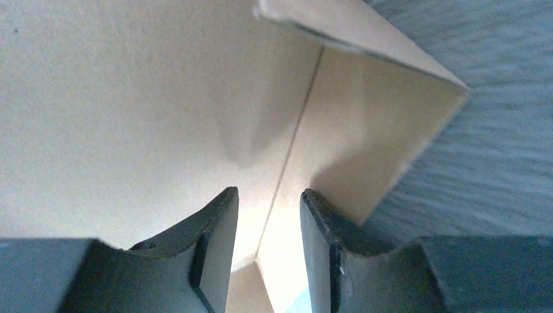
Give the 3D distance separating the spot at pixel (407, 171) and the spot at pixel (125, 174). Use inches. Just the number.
4.6
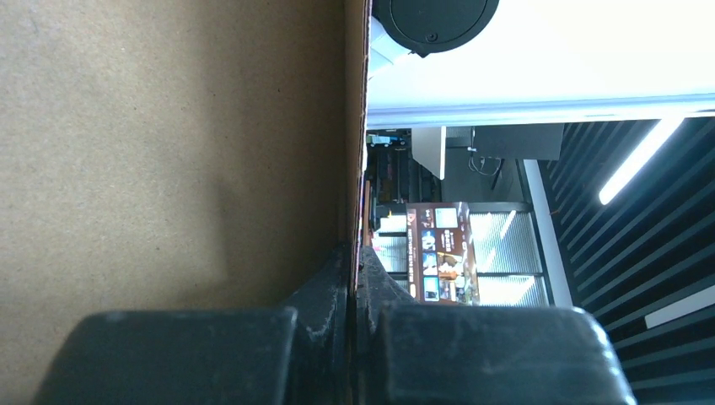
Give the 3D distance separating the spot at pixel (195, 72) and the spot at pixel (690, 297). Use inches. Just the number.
121.7
